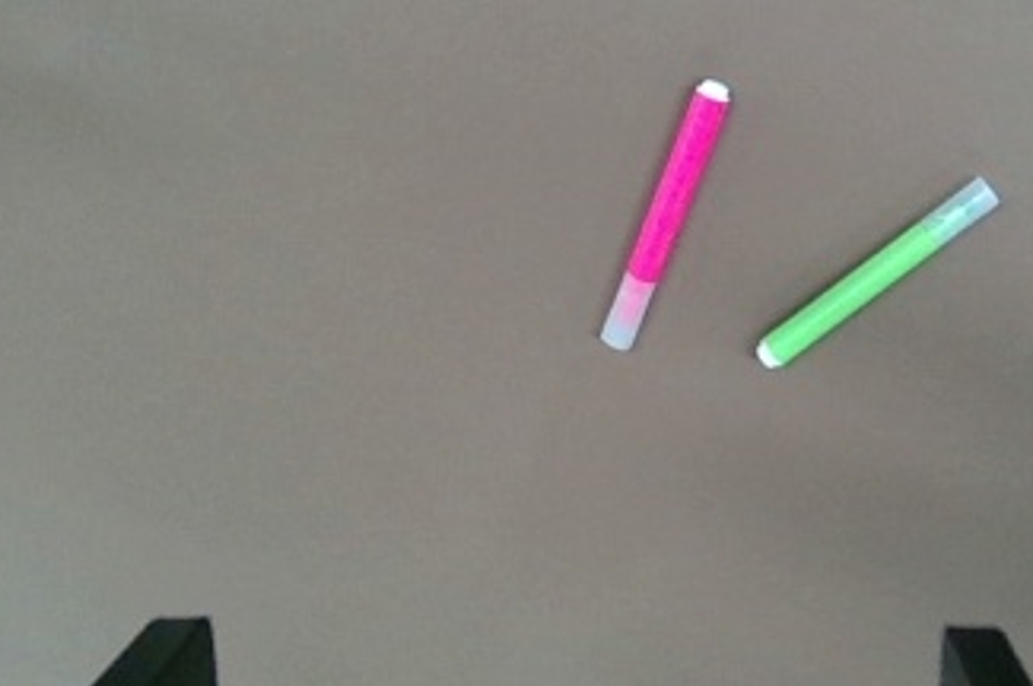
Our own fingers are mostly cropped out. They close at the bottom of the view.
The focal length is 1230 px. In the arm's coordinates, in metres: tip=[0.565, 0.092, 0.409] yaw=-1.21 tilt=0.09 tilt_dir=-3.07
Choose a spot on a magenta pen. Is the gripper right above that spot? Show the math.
Magenta pen: pixel (669, 214)
Going straight down, the gripper lands at: (666, 157)
Gap right in the picture ≈ 0.002 m
Gap up in the picture ≈ -0.026 m
Picture right, in the arm's axes = (cos(yaw), sin(yaw)) = (cos(-1.21), sin(-1.21)) = (0.353, -0.936)
Picture up, in the arm's axes = (-sin(yaw), cos(yaw)) = (0.936, 0.353)
Move = gap right × picture right + gap up × picture up = 0.002 × (0.353, -0.936) + (-0.026) × (0.936, 0.353) = (-0.024, -0.011) m
Target = tip + move = (0.565, 0.092) + (-0.024, -0.011) = (0.541, 0.081) m
Distance to move = √((-0.024)² + (-0.011)²) = 0.026 m
Lined up (within 0.02 m)? 0.026 ≥ 0.02, so no
